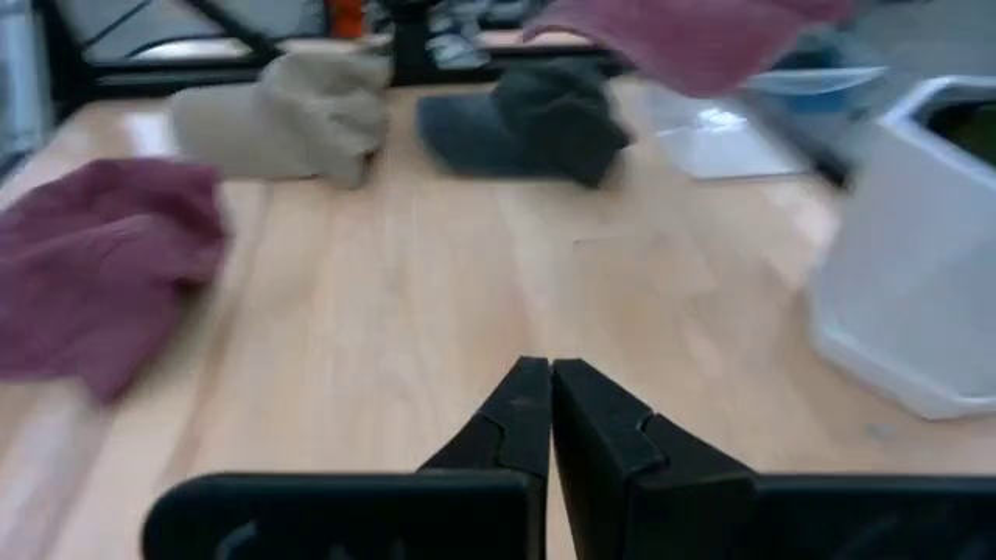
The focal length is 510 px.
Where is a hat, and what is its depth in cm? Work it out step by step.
Location: (296, 125)
Edges: (170, 110), (386, 122)
Size in pixels = √((386 − 170)² + (122 − 110)²) = 216 px
Physical size ≈ 18.2 cm
Depth = focal length × physical size / size in pixels = 510 × 18.2 / 216 = 43.0 cm
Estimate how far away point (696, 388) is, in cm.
28.4
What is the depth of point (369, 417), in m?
0.265
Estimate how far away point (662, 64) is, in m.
0.270
